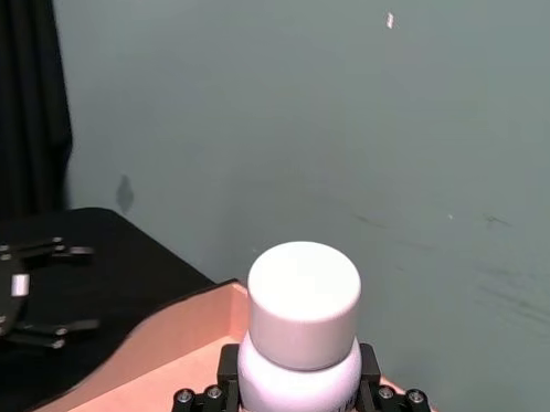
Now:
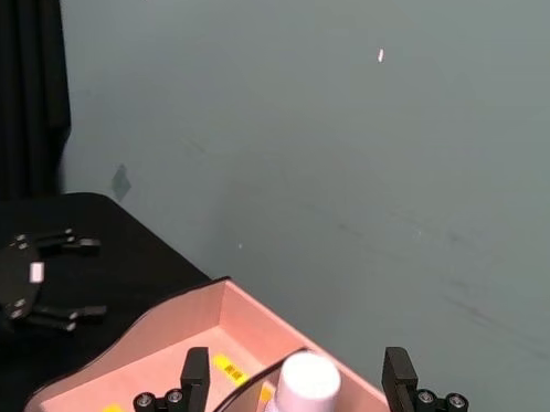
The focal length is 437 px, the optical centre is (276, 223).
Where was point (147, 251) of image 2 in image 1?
[153, 262]
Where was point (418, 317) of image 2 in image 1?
[453, 314]
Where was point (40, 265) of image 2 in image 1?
[24, 277]
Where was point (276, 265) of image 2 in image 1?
hidden
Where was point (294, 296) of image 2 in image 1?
hidden
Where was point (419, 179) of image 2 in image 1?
[444, 156]
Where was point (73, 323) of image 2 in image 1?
[61, 339]
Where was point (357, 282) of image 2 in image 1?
[381, 279]
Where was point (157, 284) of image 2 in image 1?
[164, 296]
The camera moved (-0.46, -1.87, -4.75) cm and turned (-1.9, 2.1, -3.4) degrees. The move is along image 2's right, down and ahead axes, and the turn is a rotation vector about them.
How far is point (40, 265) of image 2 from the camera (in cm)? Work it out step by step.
Same point in image 1: (24, 277)
Lens distortion: small
Corrected for the turn = (24, 277) rotated by (1.9, -2.1, 3.4) degrees = (1, 248)
Shift in x = 1 − 40 = -39 px
Pixels from centre = 1 − 276 = -275 px
Depth = (focal length × move right − pixels from centre × move ahead) / shift = (437 × (-0.46) − (-275) × (-4.75)) / (-39) = (-201.02 − 1306.25) / (-39) = -1507.27 / (-39) = 38.6 cm
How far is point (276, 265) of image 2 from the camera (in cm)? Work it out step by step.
Same point in image 1: hidden, so can't triangulate
Estimated depth ≈ 57.5 cm
